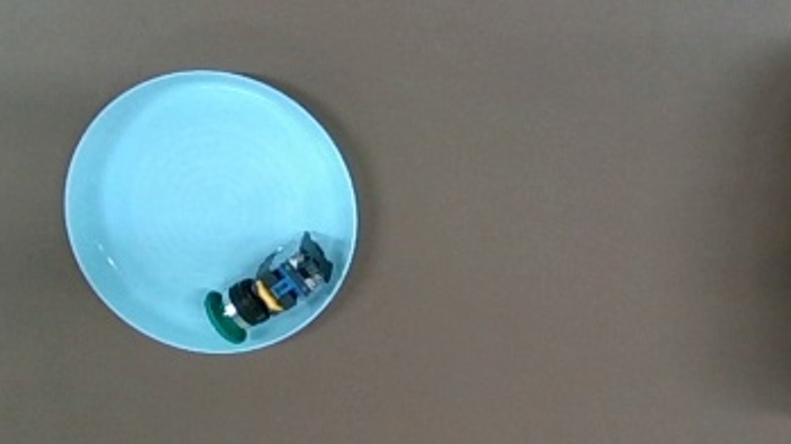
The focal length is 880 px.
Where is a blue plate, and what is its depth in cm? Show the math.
Pixel: (205, 168)
Edges: (66, 212), (356, 212)
Apparent size = 356 − 66 = 290 px
Actual size ≈ 18.5 cm
Depth = focal length × actual size / apparent size = 880 × 18.5 / 290 = 56.1 cm
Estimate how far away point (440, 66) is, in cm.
54.5
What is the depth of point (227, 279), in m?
0.577
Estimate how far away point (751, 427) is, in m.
0.596
